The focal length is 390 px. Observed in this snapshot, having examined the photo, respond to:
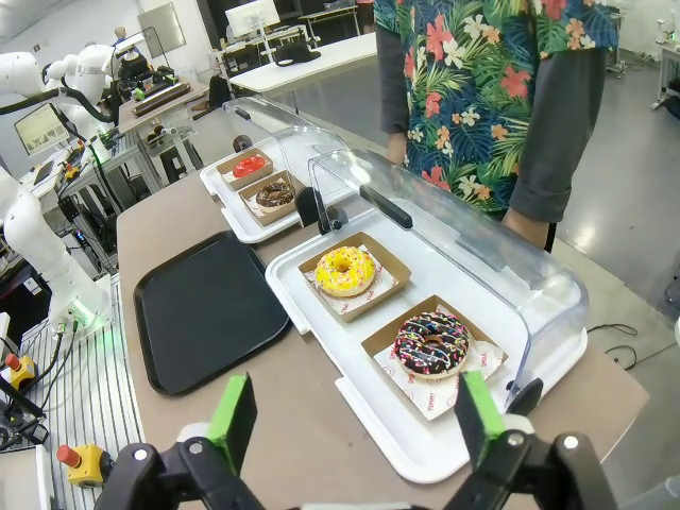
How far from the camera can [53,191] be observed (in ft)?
5.023

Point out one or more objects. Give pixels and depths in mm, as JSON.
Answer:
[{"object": "black tray", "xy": [208, 309], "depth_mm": 641}, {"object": "striped donut", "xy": [431, 344], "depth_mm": 431}]

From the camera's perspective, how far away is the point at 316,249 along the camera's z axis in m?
0.655

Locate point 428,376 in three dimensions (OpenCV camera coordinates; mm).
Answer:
(105, 120, 408)

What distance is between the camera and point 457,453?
36.6 cm

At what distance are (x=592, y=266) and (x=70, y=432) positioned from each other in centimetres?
183.0

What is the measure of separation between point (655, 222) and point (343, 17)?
420.1 cm

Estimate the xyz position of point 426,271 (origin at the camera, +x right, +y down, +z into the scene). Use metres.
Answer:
(0.138, 0.006, 0.563)

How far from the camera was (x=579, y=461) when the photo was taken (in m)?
0.080

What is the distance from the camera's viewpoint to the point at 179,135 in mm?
1881

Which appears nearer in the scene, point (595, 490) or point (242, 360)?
point (595, 490)

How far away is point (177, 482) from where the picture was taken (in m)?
0.095

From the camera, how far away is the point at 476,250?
35.3 centimetres

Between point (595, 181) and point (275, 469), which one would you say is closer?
point (275, 469)

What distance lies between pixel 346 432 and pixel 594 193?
1.970 m

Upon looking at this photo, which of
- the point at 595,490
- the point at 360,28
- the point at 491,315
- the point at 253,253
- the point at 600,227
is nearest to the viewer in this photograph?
the point at 595,490

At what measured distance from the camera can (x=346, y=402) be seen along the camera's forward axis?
18.22 inches

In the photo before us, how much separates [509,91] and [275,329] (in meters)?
0.478
